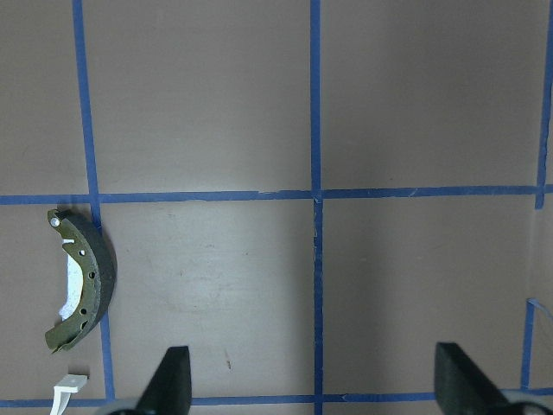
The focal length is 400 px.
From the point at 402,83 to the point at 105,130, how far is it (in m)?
0.313

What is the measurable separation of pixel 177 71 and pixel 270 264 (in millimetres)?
227

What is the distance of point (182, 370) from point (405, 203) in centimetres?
34.9

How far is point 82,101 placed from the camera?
41.6 cm

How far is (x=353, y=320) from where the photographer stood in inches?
17.82

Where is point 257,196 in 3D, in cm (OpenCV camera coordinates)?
(-2.2, -1.3, 43.2)

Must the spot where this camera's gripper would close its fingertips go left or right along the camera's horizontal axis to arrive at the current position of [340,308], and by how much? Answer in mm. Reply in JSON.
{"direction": "right", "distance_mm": 56}

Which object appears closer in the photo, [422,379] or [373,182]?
[373,182]

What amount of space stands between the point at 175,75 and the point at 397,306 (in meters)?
0.346

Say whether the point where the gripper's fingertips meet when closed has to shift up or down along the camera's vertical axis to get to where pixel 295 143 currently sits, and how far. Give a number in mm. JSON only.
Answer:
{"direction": "up", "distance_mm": 126}

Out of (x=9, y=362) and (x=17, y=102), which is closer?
(x=17, y=102)

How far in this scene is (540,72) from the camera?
0.414 metres

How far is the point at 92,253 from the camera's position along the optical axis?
16.19 inches

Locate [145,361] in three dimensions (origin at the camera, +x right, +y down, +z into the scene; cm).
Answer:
(-15.2, 17.5, 45.9)

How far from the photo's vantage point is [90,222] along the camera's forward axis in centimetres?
43.4

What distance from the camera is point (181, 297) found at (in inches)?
17.63

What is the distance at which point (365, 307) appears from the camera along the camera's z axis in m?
0.450

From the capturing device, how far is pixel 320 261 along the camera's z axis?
0.443 metres

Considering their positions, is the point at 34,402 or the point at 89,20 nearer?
the point at 89,20

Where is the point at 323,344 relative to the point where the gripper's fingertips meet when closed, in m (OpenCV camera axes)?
(0.039, 0.097, 0.296)

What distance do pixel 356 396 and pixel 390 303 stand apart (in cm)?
11.8

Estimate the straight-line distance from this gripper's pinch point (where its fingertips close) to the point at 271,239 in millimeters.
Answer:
280

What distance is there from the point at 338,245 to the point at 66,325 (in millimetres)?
307

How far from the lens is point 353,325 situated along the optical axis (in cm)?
45.4

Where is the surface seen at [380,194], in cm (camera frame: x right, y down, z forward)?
(11.0, -1.6, 43.2)
